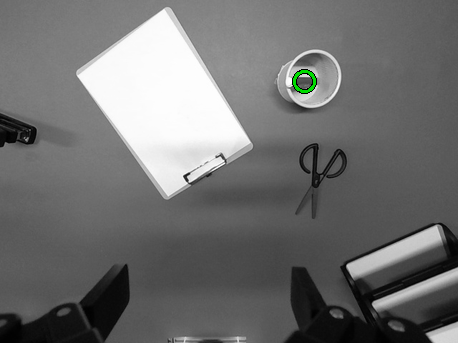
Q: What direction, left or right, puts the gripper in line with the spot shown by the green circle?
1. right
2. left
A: 1.
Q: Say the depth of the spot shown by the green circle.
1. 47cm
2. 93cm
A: 1.
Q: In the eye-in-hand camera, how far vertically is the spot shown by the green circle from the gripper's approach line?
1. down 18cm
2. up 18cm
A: 2.
